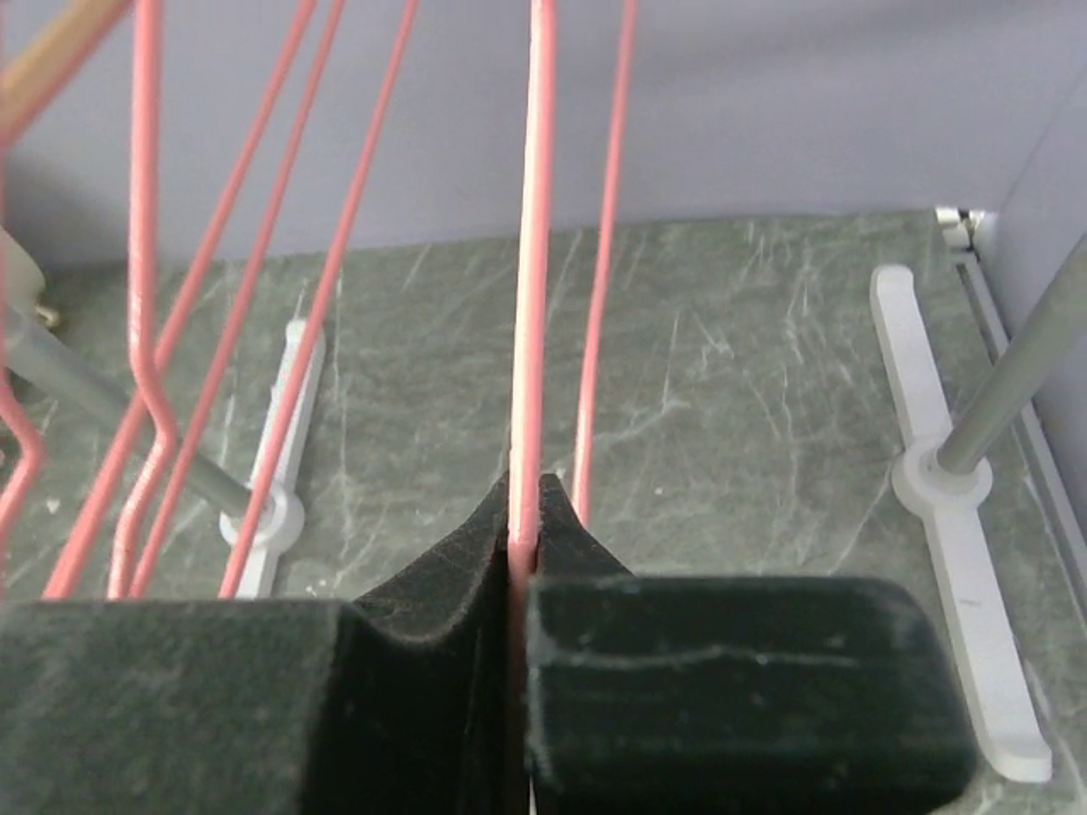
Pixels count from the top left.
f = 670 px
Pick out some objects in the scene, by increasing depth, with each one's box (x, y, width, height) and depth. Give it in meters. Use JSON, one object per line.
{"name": "gray metal stand", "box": [936, 256, 151, 219], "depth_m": 0.310}
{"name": "gray metal stand", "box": [5, 306, 245, 212], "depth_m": 0.321}

